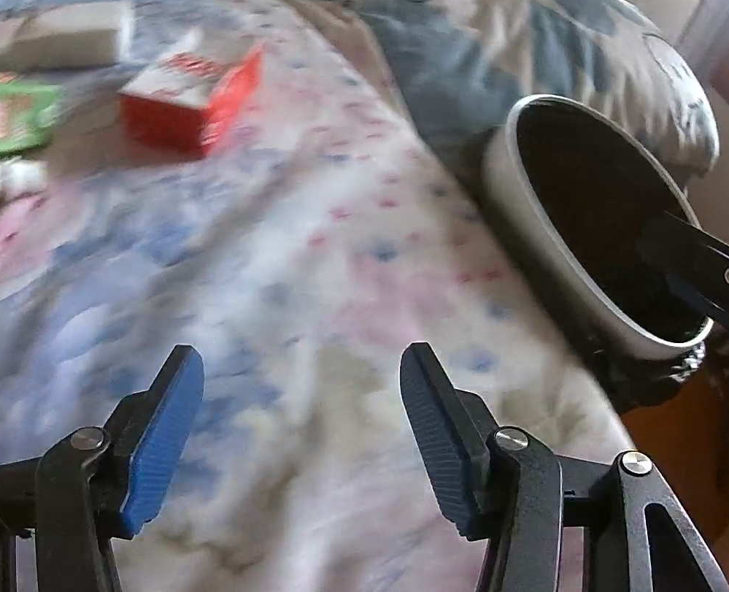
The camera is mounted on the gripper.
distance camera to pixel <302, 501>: 5 inches
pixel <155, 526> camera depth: 5 inches
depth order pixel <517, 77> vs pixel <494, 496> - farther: Pixel <517, 77>
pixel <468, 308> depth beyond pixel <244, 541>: 3 inches
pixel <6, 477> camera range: 2 inches
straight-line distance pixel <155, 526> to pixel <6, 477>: 3 inches
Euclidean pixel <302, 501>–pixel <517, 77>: 14 inches
